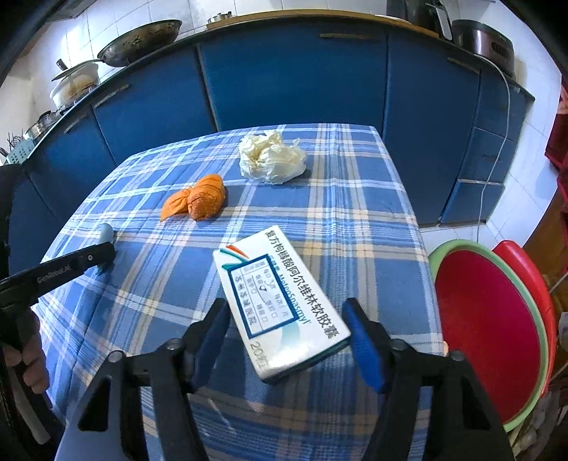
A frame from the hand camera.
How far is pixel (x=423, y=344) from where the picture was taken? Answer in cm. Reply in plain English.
Maybe 10.1 cm.
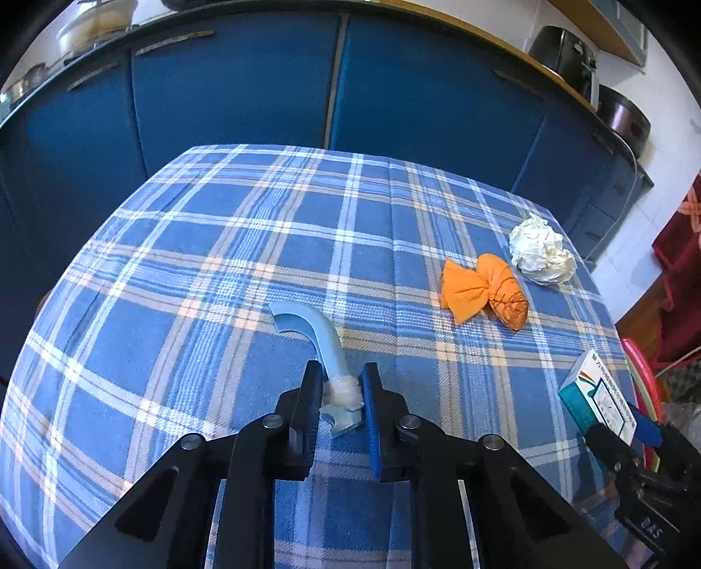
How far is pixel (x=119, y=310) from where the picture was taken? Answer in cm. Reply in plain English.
Maybe 13.2 cm.
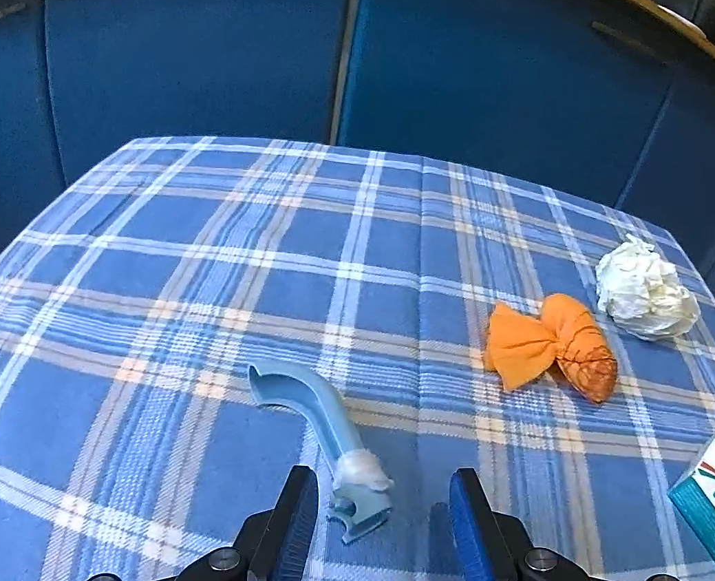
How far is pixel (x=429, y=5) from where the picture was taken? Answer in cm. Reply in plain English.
Maybe 41.0 cm.
